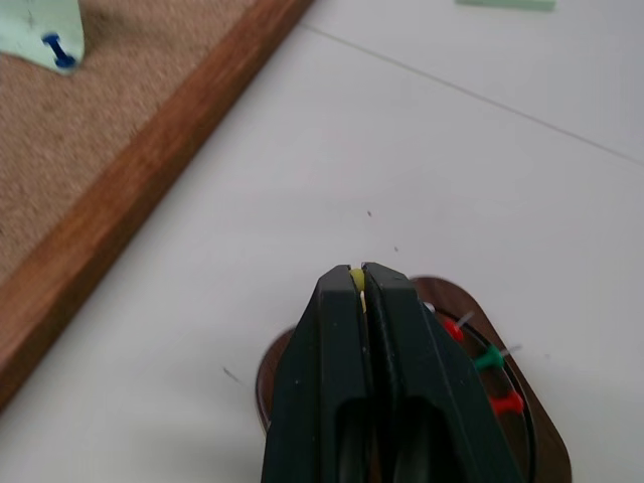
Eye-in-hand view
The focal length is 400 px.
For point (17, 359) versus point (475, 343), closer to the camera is point (17, 359).
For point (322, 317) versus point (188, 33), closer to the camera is point (322, 317).
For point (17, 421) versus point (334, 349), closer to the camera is point (334, 349).
